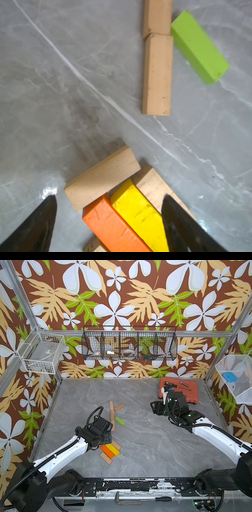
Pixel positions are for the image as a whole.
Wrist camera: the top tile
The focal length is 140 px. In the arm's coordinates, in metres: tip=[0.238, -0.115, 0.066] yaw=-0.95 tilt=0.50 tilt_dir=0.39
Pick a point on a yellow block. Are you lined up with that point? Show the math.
Yellow block: pixel (137, 214)
Where the gripper would land: (102, 179)
Offset right in the image ≈ 0.035 m
Offset up in the image ≈ -0.035 m
Image right, in the arm's axes = (cos(yaw), sin(yaw)) = (cos(-0.95), sin(-0.95)) = (0.582, -0.813)
Image up, in the arm's axes = (-sin(yaw), cos(yaw)) = (0.813, 0.582)
Move = offset right * image right + offset up * image up = 0.035 * (0.582, -0.813) + (-0.035) * (0.813, 0.582) = (-0.008, -0.049) m
New position = tip + move = (0.238, -0.115) + (-0.008, -0.049) = (0.230, -0.164) m
Length of the move = sqrt((-0.008)^2 + (-0.049)^2) = 0.050 m
Lined up (within 0.02 m)? 0.050 >= 0.02, so no
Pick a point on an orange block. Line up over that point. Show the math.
Orange block: pixel (110, 227)
Where the gripper would land: (102, 179)
Offset right in the image ≈ 0.008 m
Offset up in the image ≈ -0.045 m
Image right, in the arm's axes = (cos(yaw), sin(yaw)) = (cos(-0.95), sin(-0.95)) = (0.582, -0.813)
Image up, in the arm's axes = (-sin(yaw), cos(yaw)) = (0.813, 0.582)
Move = offset right * image right + offset up * image up = 0.008 * (0.582, -0.813) + (-0.045) * (0.813, 0.582) = (-0.032, -0.033) m
New position = tip + move = (0.238, -0.115) + (-0.032, -0.033) = (0.206, -0.148) m
Length of the move = sqrt((-0.032)^2 + (-0.033)^2) = 0.046 m
Already lined up (within 0.02 m)? 0.046 >= 0.02, so no
